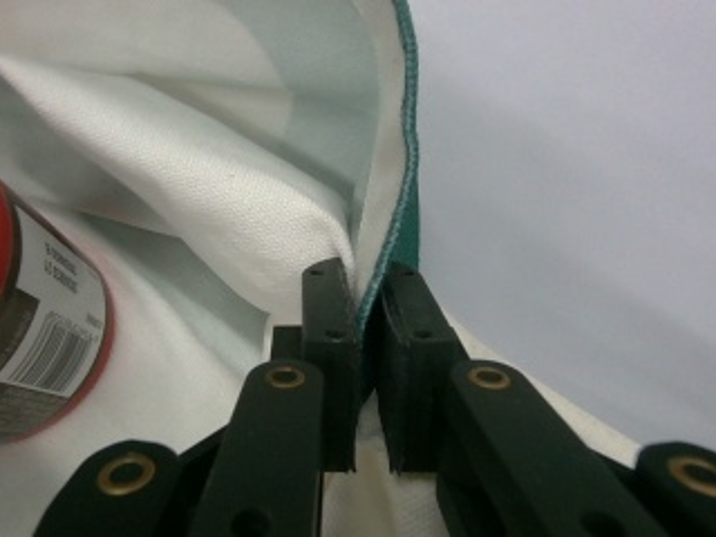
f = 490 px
### Taking depth into account, what's the distance between point (600, 119) and point (341, 338)? Tell me briefly.
A straight line from point (600, 119) to point (341, 338) would be 158 millimeters long.

### Taking depth into account, what's the distance between point (618, 300) and point (155, 222)? Tell me briefly.
A straight line from point (618, 300) to point (155, 222) would be 149 millimeters long.

### Taking depth into account, what's the distance between point (318, 202) and point (106, 285)? Tell me briefly.
A straight line from point (318, 202) to point (106, 285) would be 78 millimeters long.

